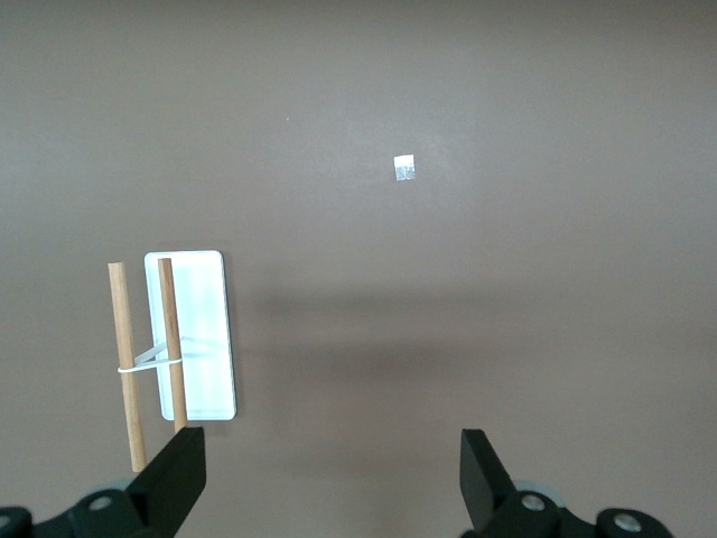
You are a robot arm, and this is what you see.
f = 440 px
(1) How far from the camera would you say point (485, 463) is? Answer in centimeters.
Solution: Roughly 12.4 cm.
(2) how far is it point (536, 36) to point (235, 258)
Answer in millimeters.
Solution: Roughly 473 mm in a straight line.
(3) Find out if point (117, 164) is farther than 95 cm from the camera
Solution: Nope.
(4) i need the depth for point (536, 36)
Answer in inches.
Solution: It's about 20.8 in away.
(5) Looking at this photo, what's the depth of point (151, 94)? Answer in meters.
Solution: Roughly 0.562 m.
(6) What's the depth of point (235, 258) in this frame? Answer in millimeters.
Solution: 586 mm, roughly.
